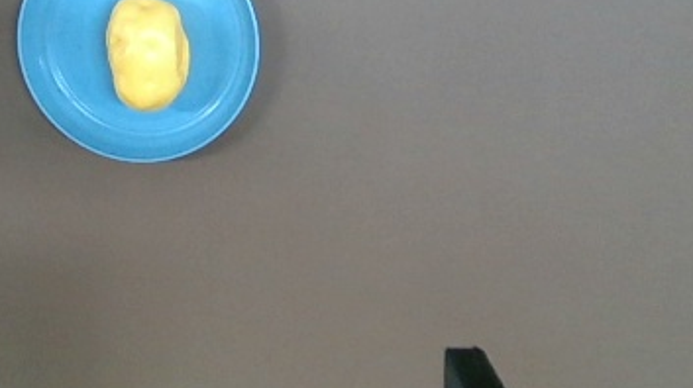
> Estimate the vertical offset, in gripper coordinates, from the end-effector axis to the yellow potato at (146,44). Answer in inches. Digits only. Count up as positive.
1.7
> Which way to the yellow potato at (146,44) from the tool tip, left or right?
left
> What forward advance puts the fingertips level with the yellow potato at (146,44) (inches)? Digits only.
16.9
